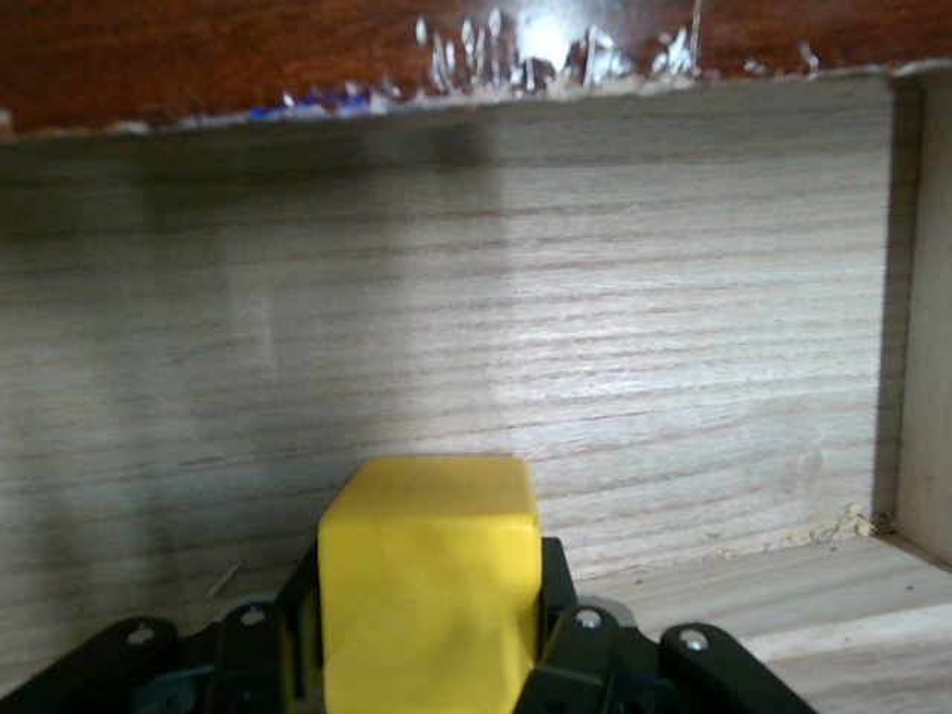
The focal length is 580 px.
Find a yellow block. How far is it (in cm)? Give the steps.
Position in the image: (432, 539)
Endpoints: (320, 585), (540, 585)
Apparent size = 540 − 320 = 220 px
Physical size ≈ 5.0 cm
Depth = focal length × physical size / apparent size = 580 × 5.0 / 220 = 13.2 cm
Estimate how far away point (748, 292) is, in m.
0.18
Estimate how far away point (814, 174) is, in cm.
17.6
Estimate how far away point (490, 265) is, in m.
0.17
